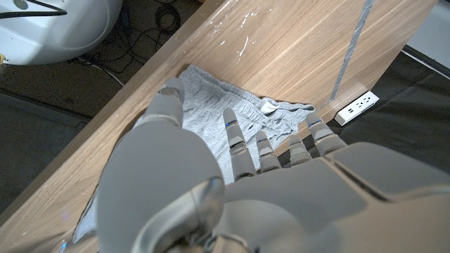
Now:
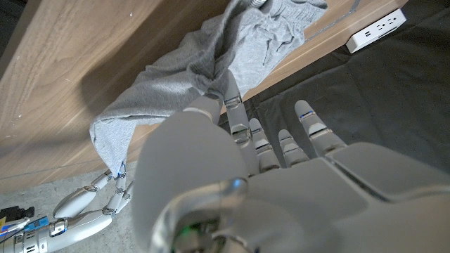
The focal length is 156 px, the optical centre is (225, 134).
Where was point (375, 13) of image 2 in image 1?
[351, 96]
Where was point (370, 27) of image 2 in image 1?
[351, 105]
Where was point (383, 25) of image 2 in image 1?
[361, 103]
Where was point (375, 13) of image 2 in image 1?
[352, 96]
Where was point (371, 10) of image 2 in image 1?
[347, 95]
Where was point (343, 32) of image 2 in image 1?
[330, 111]
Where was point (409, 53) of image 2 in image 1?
[395, 122]
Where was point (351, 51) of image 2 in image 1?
[342, 124]
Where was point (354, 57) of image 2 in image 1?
[345, 129]
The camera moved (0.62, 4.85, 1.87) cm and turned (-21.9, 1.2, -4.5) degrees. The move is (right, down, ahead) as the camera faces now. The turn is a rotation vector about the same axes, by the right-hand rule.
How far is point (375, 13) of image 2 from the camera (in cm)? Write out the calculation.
Same point in image 1: (352, 96)
Lens distortion: small, but non-square pixels can throw off triangulation
Depth by eye: about 50.2 cm
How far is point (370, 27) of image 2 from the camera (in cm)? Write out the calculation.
Same point in image 1: (351, 105)
Lens distortion: small, but non-square pixels can throw off triangulation
Depth by eye: about 56.3 cm
